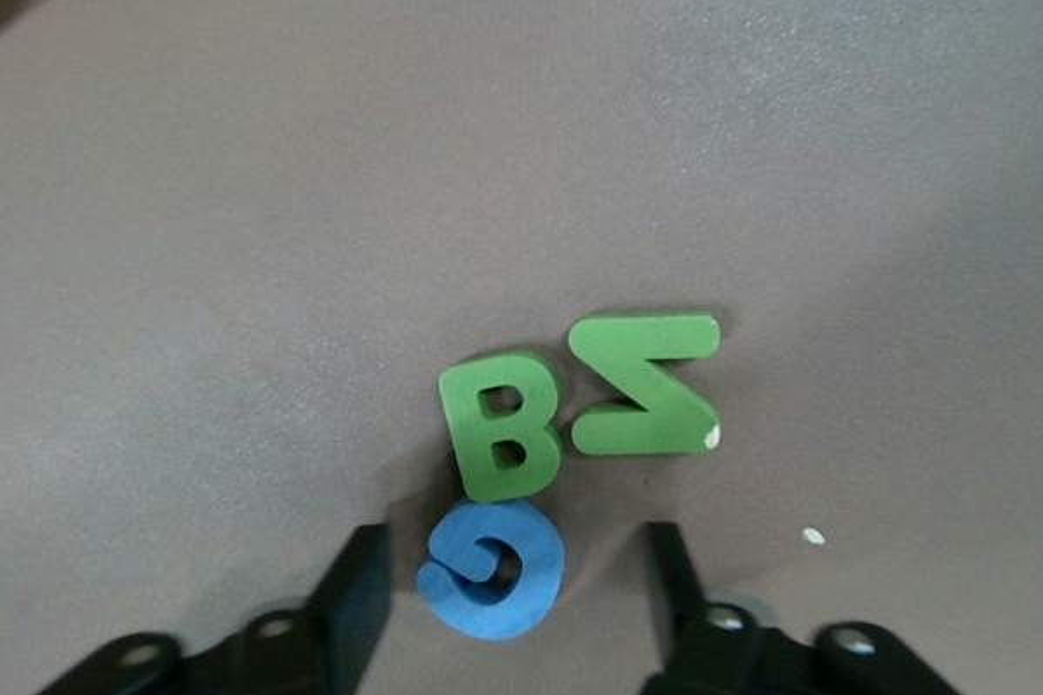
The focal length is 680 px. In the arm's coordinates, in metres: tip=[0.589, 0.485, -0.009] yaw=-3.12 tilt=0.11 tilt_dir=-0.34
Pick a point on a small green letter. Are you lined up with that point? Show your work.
Small green letter: at (509, 446)
Spot straight below the gripper: (517, 551)
Gap right in the picture ≈ 0.001 m
Gap up in the picture ≈ 0.029 m
Picture right, in the arm's axes = (cos(yaw), sin(yaw)) = (cos(-3.12), sin(-3.12)) = (-1.000, -0.022)
Picture up, in the arm's axes = (-sin(yaw), cos(yaw)) = (0.022, -1.000)
Move = gap right × picture right + gap up × picture up = 0.001 × (-1.000, -0.022) + 0.029 × (0.022, -1.000) = (0.000, -0.029) m
New position = tip + move = (0.589, 0.485) + (0.000, -0.029) = (0.589, 0.456) m
Distance to move = √(0.000² + (-0.029)²) = 0.029 m
Lined up (within 0.02 m)? 0.029 ≥ 0.02, so no
